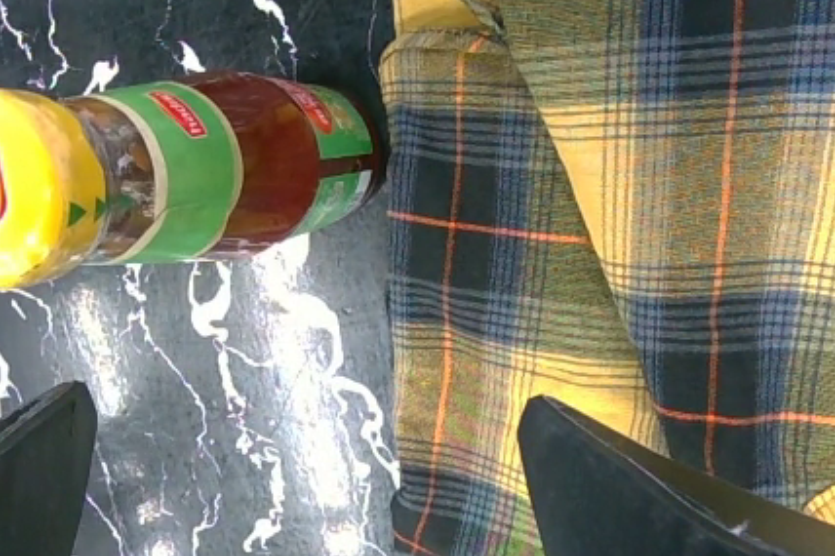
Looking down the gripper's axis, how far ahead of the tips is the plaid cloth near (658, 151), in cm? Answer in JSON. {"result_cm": 9.5}
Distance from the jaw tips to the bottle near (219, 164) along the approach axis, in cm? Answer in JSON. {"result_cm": 5.1}
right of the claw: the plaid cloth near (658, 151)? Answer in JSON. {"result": true}
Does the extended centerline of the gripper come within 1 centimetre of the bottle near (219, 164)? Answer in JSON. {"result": false}
